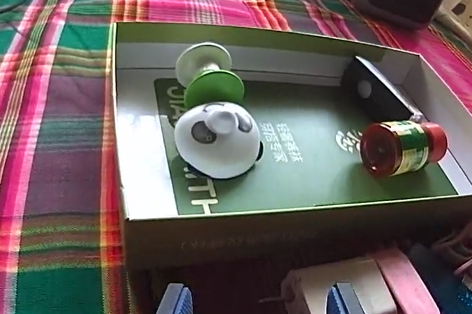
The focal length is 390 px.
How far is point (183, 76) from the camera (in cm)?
21.9
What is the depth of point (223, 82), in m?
0.20
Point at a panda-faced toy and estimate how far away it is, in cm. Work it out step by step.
Position in the image: (216, 134)
Edge pixels: (178, 151), (258, 130)
Size in pixels = √((258 - 178)² + (151 - 130)²) = 83 px
True size ≈ 4.2 cm
Distance = focal length × true size / size in pixels = 390 × 4.2 / 83 = 19.7 cm
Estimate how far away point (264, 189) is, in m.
0.20
